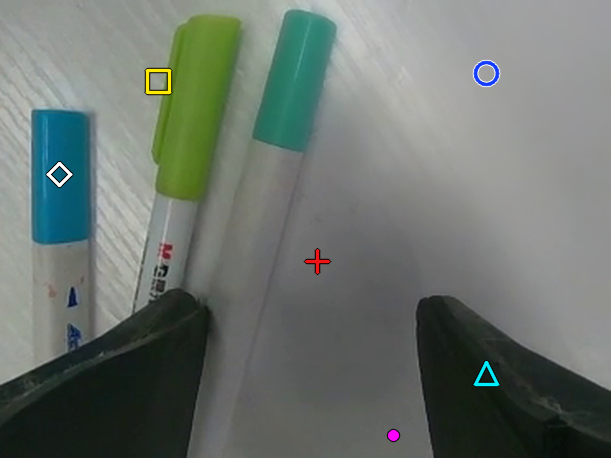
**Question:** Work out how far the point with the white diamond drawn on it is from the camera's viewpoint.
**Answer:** 0.147 meters

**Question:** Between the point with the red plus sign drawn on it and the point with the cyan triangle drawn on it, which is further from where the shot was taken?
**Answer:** The point with the red plus sign drawn on it

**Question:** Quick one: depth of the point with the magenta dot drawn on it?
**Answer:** 0.165 meters

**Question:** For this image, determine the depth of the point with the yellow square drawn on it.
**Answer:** 0.151 meters

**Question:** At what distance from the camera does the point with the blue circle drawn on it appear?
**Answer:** 0.151 meters

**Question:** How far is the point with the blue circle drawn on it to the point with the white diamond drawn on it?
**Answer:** 0.101 meters

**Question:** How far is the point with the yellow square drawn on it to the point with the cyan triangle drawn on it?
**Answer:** 0.101 meters

